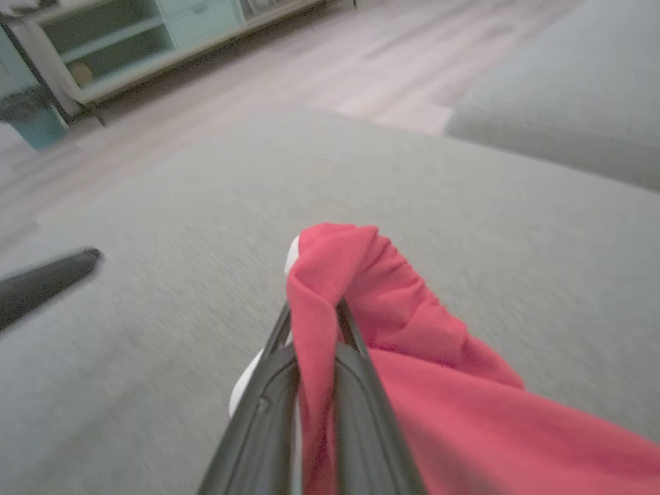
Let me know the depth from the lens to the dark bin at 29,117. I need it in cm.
Approximately 154.7 cm.

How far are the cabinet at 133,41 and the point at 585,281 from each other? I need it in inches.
About 90.2 in, straight-line.

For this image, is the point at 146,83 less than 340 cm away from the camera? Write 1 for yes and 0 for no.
1

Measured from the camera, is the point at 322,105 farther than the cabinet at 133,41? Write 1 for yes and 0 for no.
0

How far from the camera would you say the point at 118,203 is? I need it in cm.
Roughly 34.1 cm.

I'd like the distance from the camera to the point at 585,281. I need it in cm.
Close to 18.4 cm.

